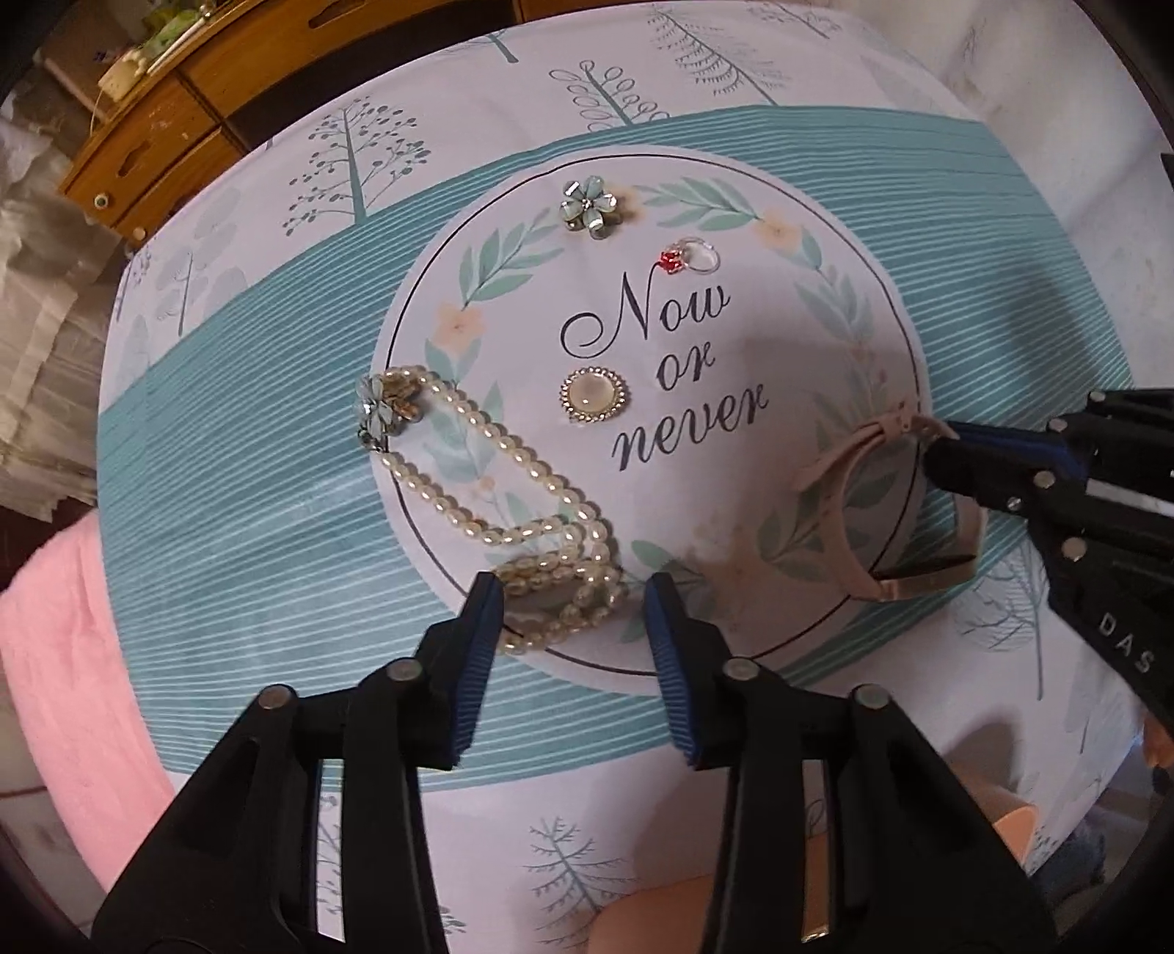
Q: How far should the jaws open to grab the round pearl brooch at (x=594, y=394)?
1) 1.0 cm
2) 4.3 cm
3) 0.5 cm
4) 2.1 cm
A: 4
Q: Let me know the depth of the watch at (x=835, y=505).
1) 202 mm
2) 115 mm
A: 2
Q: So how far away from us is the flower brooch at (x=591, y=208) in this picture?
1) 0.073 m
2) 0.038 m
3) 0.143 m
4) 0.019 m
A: 3
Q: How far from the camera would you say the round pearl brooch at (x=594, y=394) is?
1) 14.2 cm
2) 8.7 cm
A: 1
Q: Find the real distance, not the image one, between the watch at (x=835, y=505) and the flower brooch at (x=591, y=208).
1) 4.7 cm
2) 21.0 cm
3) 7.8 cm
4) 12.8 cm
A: 4
